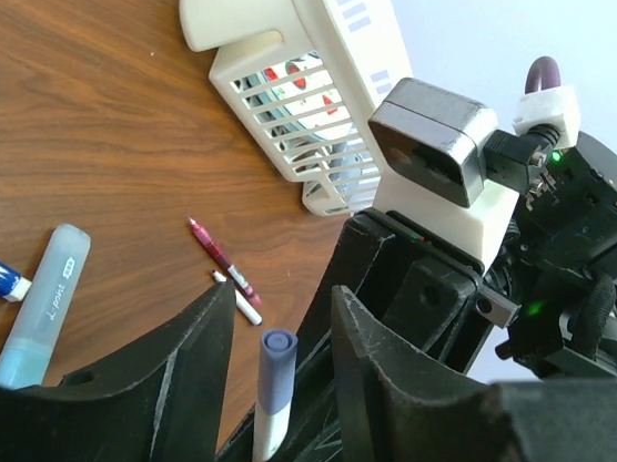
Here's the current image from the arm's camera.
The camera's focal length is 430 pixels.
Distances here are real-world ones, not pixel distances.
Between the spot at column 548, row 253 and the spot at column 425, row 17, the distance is 69.1 cm.
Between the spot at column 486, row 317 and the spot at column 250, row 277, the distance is 30.8 cm.
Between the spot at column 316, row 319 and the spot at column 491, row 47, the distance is 71.7 cm.
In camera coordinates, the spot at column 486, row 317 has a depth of 17.0 cm.
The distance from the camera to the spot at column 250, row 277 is 44.9 cm.
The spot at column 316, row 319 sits 18.8 cm from the camera.
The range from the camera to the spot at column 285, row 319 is 49.8 cm.
